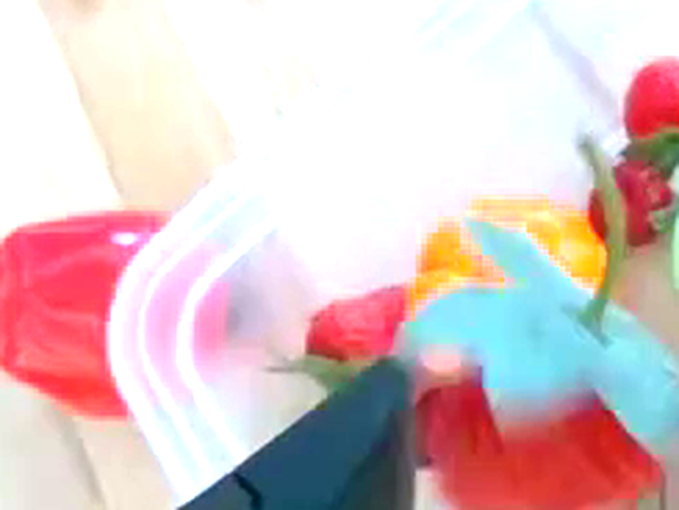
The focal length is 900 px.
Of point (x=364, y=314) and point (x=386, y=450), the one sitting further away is point (x=364, y=314).
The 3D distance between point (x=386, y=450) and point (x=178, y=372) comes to 13.5 centimeters.
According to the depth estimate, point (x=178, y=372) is 21.2 centimeters from the camera.
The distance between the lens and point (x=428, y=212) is 26.5 centimeters.
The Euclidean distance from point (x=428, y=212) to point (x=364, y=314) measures 4.6 centimeters.
